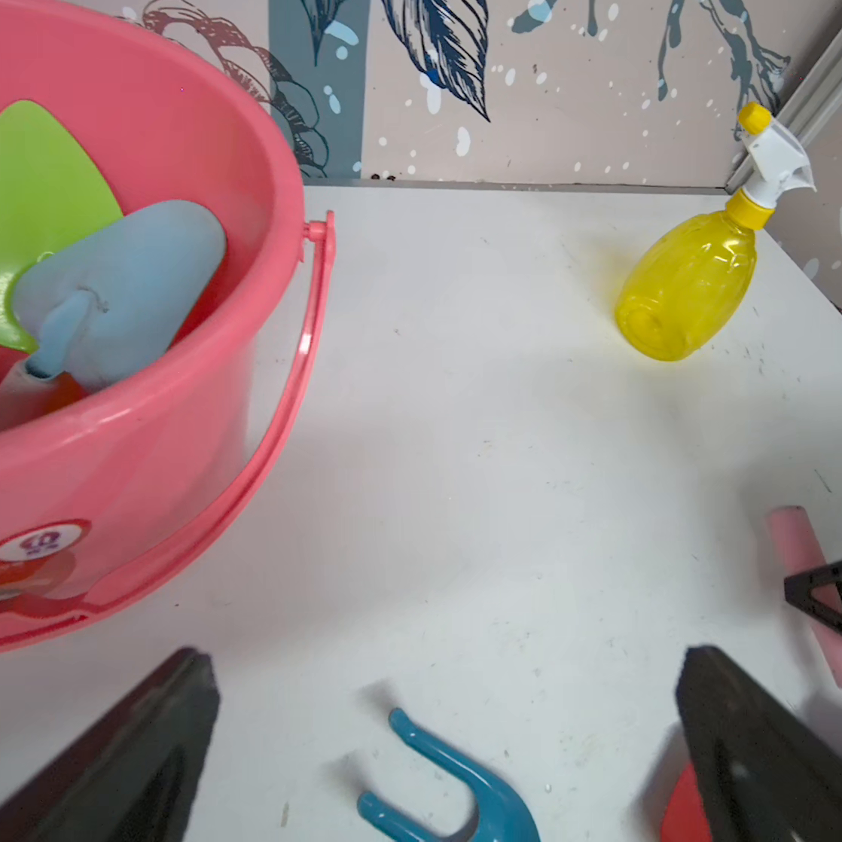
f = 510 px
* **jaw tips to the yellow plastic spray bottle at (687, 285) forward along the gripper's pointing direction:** 33.2 cm
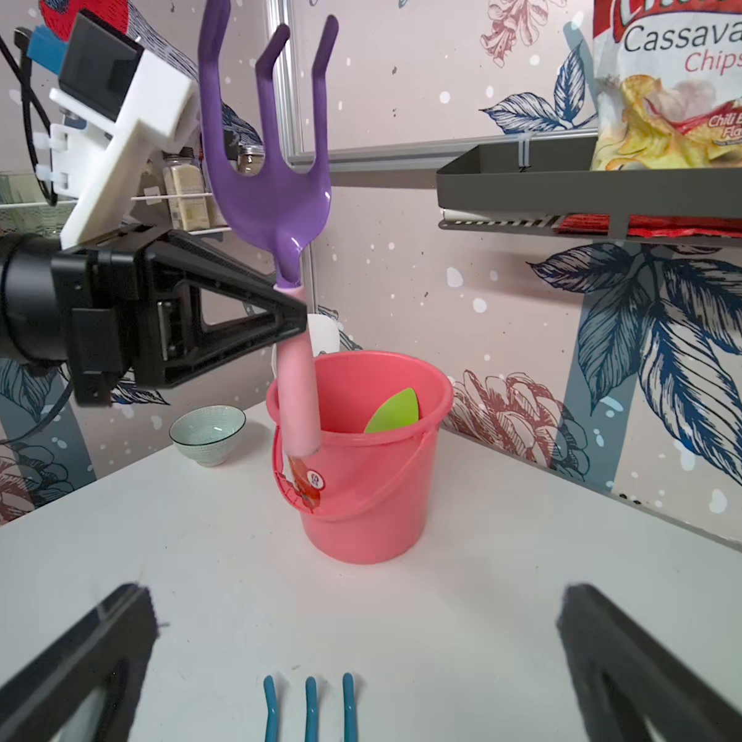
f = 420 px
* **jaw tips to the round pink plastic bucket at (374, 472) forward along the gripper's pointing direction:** 25.9 cm
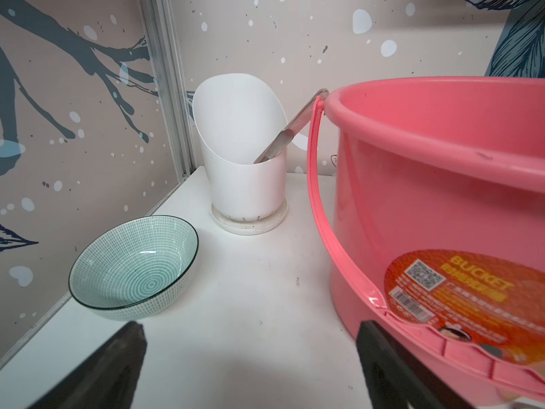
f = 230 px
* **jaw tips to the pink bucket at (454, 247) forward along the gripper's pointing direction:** 2.0 cm
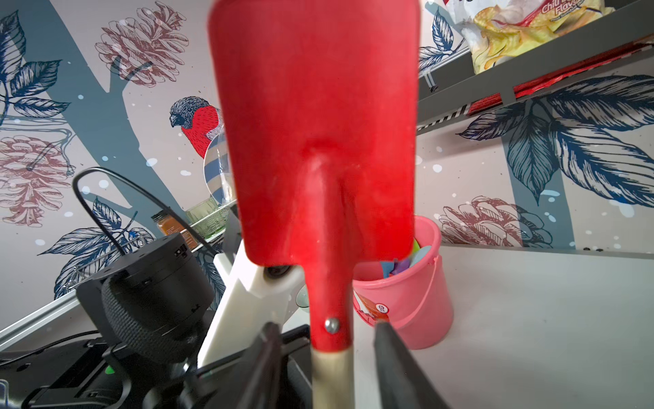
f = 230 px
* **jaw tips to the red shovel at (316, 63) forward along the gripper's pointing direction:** 2.4 cm
